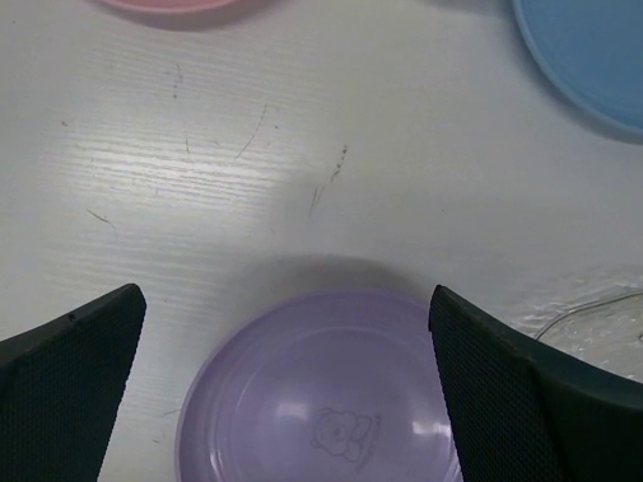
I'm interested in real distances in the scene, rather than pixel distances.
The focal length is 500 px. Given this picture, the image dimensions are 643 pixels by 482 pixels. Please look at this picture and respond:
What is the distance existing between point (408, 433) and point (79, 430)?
0.803ft

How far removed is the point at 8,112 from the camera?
28.3 centimetres

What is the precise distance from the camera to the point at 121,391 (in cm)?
12.6

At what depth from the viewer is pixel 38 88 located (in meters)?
0.283

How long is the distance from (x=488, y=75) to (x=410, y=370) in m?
0.183

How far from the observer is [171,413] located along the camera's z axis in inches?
11.94

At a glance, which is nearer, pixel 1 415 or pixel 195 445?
pixel 1 415

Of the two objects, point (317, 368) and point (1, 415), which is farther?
point (317, 368)

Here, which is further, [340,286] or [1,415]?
[340,286]

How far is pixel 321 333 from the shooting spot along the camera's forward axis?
301 millimetres

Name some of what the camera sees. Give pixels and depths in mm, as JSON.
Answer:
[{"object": "purple plate", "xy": [324, 422], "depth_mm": 306}]

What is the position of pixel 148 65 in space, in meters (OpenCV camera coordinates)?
(-0.101, -0.102, 0.286)

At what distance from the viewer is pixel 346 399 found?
1.001ft

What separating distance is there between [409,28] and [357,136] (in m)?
0.070

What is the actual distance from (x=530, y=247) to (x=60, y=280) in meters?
0.285

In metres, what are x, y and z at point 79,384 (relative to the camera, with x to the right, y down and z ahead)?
(-0.051, 0.031, 0.104)

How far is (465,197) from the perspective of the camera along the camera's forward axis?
30.5cm

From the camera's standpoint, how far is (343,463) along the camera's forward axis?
0.310 m
